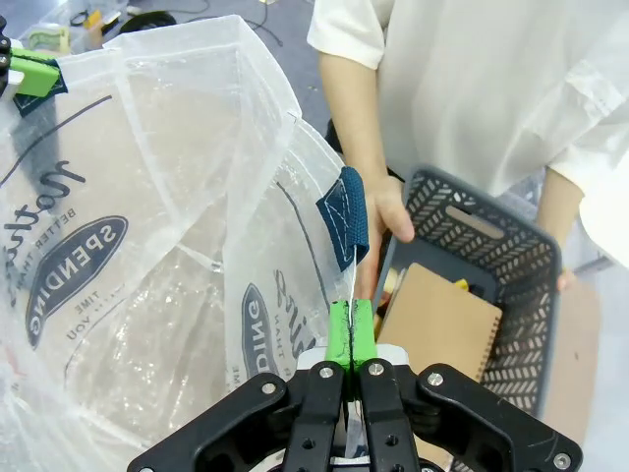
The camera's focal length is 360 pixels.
The distance between the lens and pixel (415, 408) is 9 cm.
Comparing how far pixel (96, 24) and pixel (516, 72) are from the camera, the farther is pixel (96, 24).
Comparing pixel (519, 31) and pixel (436, 426), the more distant object is pixel (519, 31).
Measured from the camera, pixel (564, 91) is 36 cm away.
The distance from the camera to pixel (574, 32) is 31 cm.
The segment joining pixel (516, 72) and pixel (436, 426) has a length of 46 cm.
The direct distance between pixel (564, 91) and pixel (96, 24) works out to 150 cm.
